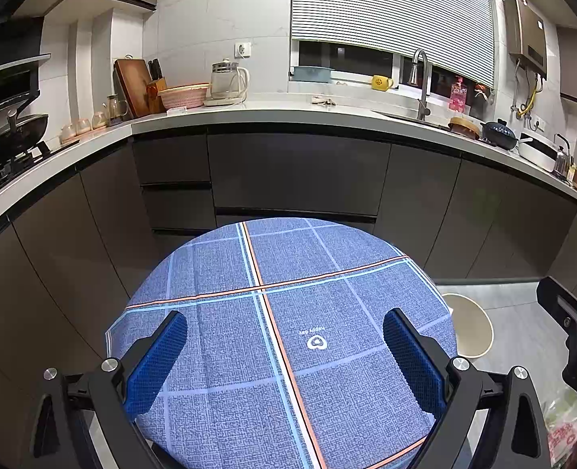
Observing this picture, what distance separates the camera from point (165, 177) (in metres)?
0.92

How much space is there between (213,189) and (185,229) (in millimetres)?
263

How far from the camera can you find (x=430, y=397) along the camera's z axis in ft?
0.20

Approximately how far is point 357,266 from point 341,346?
18.5cm

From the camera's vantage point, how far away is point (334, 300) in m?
0.39

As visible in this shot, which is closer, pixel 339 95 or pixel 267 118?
pixel 267 118

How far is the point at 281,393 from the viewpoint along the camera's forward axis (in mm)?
254

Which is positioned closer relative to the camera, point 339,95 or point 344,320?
point 344,320

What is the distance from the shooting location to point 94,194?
2.134ft

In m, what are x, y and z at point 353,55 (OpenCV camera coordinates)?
(0.391, -1.092, 1.164)

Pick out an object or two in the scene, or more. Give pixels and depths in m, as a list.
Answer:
- bare blue checked tablecloth [333, 281]: 0.424 m

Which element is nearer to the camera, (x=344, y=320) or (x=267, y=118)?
(x=344, y=320)

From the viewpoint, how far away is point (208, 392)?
0.806 feet

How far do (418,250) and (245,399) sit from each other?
1.06 meters

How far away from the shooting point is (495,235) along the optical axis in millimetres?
966

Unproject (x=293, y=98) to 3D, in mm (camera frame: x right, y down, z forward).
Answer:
(28, -755, 1219)

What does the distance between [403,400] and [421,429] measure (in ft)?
0.16

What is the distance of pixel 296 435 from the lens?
207 mm
